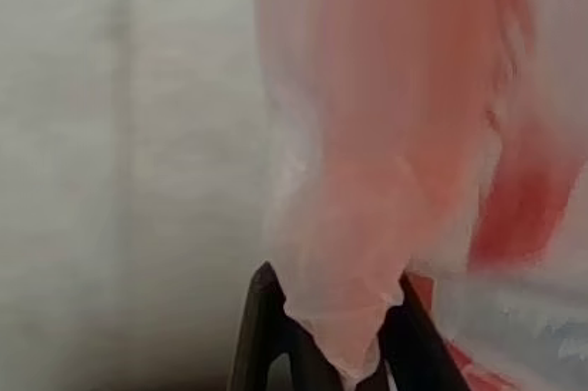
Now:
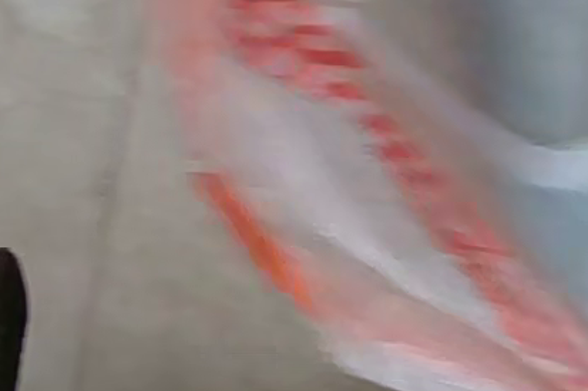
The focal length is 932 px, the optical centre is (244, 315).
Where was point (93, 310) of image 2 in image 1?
[127, 173]
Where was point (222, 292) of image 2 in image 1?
[272, 143]
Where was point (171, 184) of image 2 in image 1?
[194, 14]
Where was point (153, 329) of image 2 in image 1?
[197, 191]
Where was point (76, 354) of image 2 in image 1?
[116, 224]
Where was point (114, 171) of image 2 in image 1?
[125, 4]
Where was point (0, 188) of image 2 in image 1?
[0, 36]
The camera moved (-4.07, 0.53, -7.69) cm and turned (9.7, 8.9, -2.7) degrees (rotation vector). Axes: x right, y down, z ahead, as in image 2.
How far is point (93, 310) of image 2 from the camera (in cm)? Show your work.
Same point in image 1: (127, 173)
Lens distortion: small
With the camera's turn undone = (127, 173) rotated by (-9.7, -8.9, 2.7) degrees = (-19, 321)
Shift in x = -19 - 93 = -112 px
Pixels from centre = -19 - 244 = -263 px
Depth = (focal length * move right - pixels from centre * move ahead) / shift = (932 * (-4.07) - (-263) * (-7.69)) / (-112) = (-3793.24 - 2022.47) / (-112) = -5815.71 / (-112) = 51.9 cm
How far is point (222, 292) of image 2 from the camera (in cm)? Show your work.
Same point in image 1: (272, 143)
Lens distortion: small
With the camera's turn undone = (272, 143) rotated by (-9.7, -8.9, 2.7) degrees = (131, 300)
Shift in x = 131 - 222 = -91 px
Pixels from centre = 131 - 244 = -113 px
Depth = (focal length * move right - pixels from centre * move ahead) / shift = (932 * (-4.07) - (-113) * (-7.69)) / (-91) = (-3793.24 - 868.97) / (-91) = -4662.21 / (-91) = 51.2 cm
